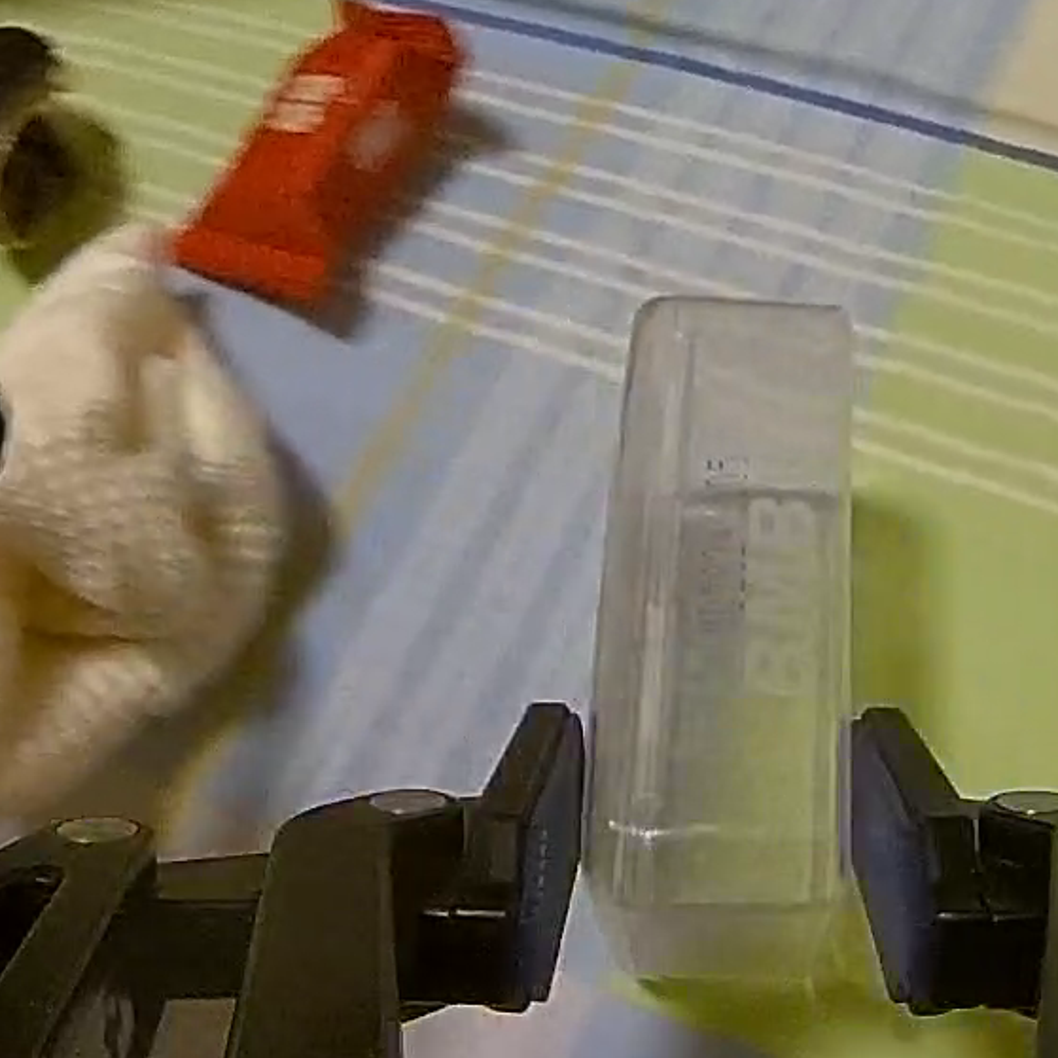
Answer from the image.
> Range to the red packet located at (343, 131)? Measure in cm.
25.6 cm
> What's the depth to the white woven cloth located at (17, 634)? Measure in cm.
19.0 cm
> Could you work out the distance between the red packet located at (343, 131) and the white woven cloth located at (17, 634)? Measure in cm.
11.3 cm
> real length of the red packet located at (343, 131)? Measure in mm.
63 mm
